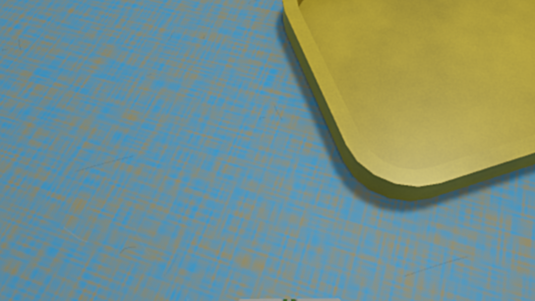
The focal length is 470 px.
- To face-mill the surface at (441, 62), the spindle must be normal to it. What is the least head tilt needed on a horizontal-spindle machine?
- around 90 deg
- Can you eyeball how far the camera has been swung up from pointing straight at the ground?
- around 29 deg
